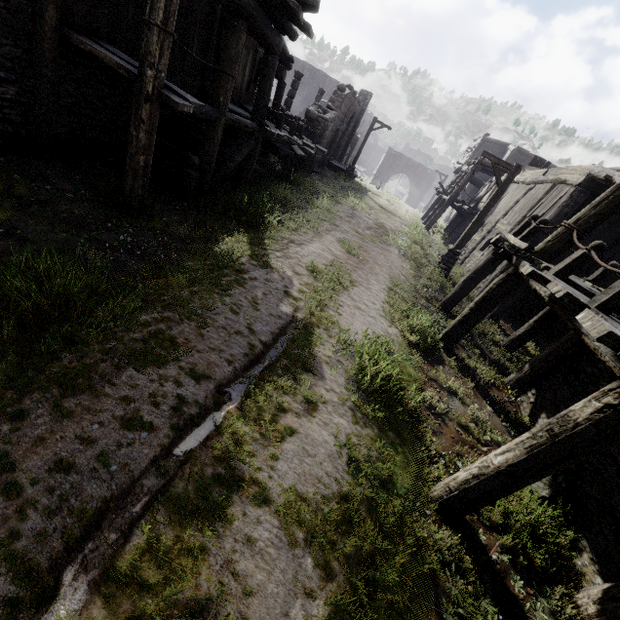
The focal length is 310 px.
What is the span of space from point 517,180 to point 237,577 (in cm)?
2203

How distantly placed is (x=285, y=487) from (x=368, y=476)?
111cm

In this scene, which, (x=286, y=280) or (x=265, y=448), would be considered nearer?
(x=265, y=448)

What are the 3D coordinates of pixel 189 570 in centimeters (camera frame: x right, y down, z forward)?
(-90, 195, 234)

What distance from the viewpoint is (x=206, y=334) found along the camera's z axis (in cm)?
442

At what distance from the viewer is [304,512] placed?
306 cm

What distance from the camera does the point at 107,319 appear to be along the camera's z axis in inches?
148

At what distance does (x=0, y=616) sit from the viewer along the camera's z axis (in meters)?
1.86

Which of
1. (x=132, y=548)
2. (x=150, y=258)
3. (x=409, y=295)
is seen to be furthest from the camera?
(x=409, y=295)

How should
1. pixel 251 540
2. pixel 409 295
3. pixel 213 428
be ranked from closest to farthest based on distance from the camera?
pixel 251 540 < pixel 213 428 < pixel 409 295

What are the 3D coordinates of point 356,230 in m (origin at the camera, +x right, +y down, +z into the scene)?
(1.90, -3.26, 12.79)

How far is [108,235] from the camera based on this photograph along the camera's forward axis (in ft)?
18.2

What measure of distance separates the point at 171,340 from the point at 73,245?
2.56 meters

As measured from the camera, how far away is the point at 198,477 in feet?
9.66

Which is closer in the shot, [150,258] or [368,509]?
[368,509]

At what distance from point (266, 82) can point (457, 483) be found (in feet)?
34.9

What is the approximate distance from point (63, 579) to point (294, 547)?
1.70m

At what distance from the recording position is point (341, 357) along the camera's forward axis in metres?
5.38

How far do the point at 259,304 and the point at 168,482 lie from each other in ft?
10.7

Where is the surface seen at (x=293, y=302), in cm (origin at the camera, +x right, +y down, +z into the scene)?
(-32, -15, 620)

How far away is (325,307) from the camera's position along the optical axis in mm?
6562

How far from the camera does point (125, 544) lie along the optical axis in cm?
236

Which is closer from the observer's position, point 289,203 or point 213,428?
point 213,428
